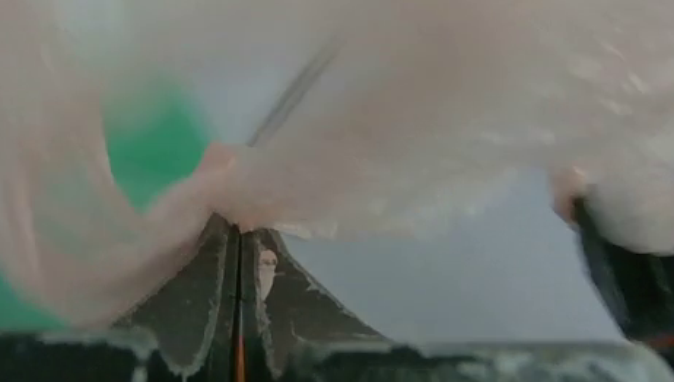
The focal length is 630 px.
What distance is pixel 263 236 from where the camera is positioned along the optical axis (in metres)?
0.119

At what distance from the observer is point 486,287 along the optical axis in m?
0.966

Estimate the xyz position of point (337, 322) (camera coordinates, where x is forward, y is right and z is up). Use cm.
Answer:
(8.2, 0.0, -1.7)

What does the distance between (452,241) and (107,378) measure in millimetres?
985

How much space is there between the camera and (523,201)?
944mm

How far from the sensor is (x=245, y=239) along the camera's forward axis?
0.118 metres

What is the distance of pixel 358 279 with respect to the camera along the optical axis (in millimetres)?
1084

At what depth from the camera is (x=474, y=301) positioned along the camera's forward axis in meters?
0.974

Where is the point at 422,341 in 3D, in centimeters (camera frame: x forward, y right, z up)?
(101.7, 12.5, -23.0)

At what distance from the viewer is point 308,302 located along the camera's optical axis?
89 mm

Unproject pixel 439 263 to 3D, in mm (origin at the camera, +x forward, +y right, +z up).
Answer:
(1009, 152, -108)

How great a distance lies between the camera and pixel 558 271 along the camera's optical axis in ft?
2.995

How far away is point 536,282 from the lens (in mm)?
929
